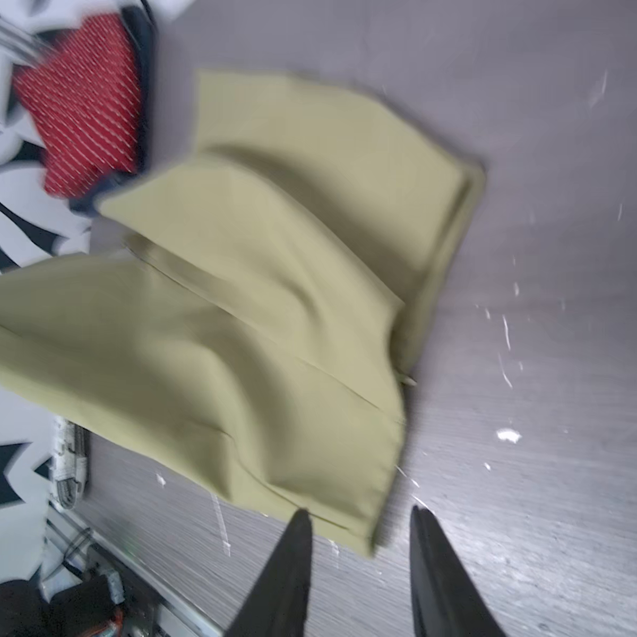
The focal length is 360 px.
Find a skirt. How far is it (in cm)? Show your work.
Position in the image: (237, 303)
Endpoints: (130, 450), (294, 77)
Size in pixels = sqrt((294 - 130)**2 + (450 - 77)**2) = 407 px
True size ~ 35.3 cm
Depth = focal length * true size / size in pixels = 360 * 35.3 / 407 = 31.2 cm
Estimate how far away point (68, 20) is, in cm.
56.4
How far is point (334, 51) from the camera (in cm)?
32.7
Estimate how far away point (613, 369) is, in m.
0.187
